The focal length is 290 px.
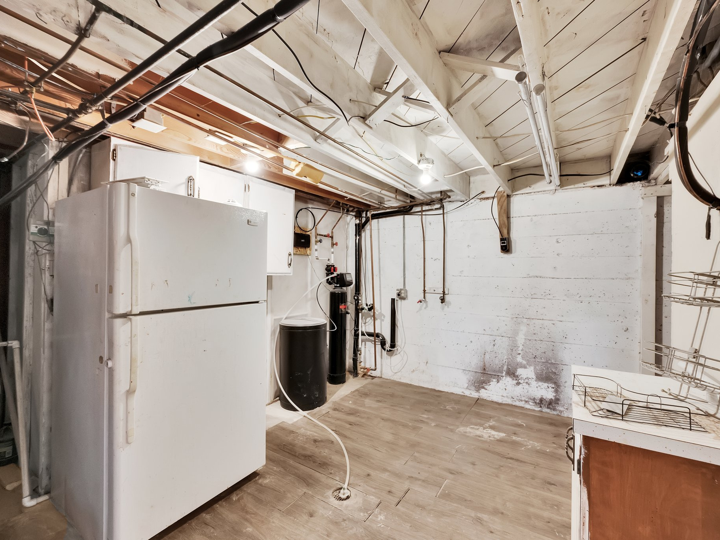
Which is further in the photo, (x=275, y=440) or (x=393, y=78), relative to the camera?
(x=275, y=440)

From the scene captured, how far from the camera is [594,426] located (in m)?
0.81

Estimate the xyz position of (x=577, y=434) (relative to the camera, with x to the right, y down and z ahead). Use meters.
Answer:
(0.74, 0.56, 0.98)

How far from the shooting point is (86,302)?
60.3 inches

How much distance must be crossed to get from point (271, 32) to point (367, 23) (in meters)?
0.42

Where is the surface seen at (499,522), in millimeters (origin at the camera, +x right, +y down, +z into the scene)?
(781, 1405, 1622)

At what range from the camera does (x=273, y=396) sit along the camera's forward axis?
3.23 meters

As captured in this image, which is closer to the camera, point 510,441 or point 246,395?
point 246,395

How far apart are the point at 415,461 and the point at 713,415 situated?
176cm

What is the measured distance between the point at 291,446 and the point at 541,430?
2.15 metres

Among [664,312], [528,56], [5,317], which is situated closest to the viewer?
[528,56]

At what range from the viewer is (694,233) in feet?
4.08

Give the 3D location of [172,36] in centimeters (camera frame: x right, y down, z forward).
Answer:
(-70, -88, 113)

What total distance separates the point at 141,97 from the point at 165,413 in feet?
4.92

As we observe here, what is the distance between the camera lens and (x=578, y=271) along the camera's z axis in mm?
2780

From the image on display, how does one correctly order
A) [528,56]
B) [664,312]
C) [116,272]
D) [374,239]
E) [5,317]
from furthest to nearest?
[374,239], [664,312], [5,317], [116,272], [528,56]

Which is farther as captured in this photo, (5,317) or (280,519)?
(5,317)

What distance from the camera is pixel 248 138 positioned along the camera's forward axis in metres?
2.00

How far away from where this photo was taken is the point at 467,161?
111 inches

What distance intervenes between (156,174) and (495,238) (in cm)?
310

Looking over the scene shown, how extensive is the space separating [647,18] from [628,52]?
211mm

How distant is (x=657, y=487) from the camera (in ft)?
2.53

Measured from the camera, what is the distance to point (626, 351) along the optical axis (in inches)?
101
